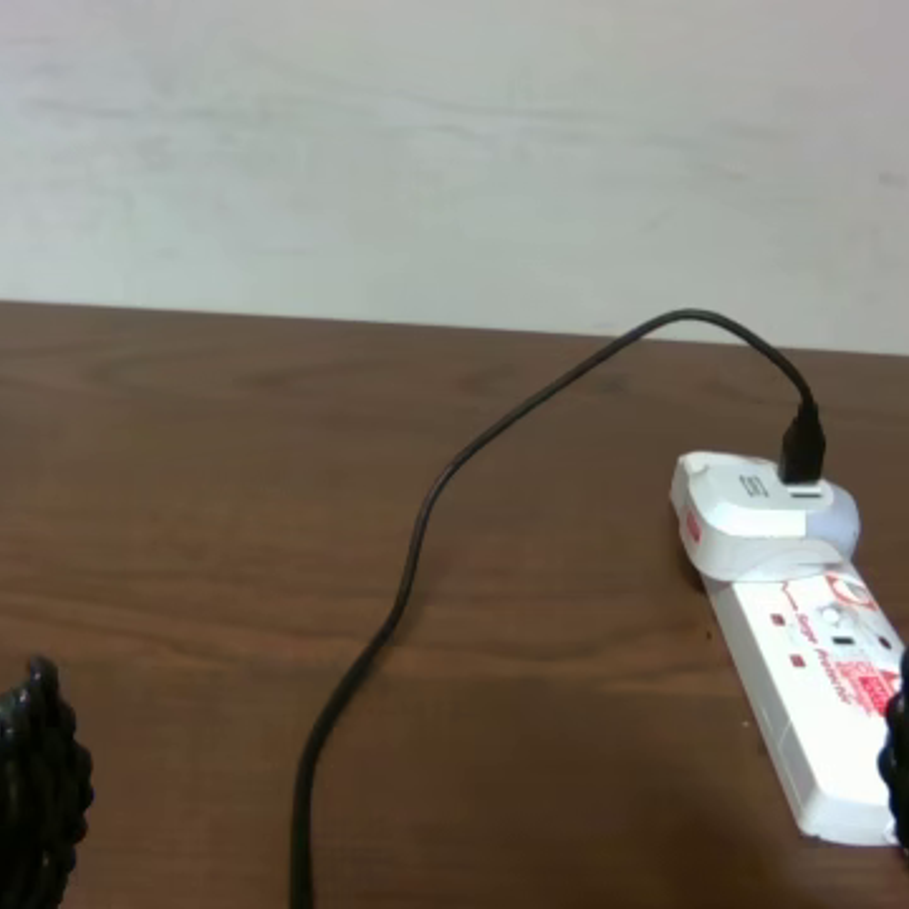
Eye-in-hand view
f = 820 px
The z-distance from the camera to the white adapter at x=768, y=531 is thirty-three centimetres.
Measured sideways from the fingers, the position of the white adapter at x=768, y=531 is twelve centimetres to the right.
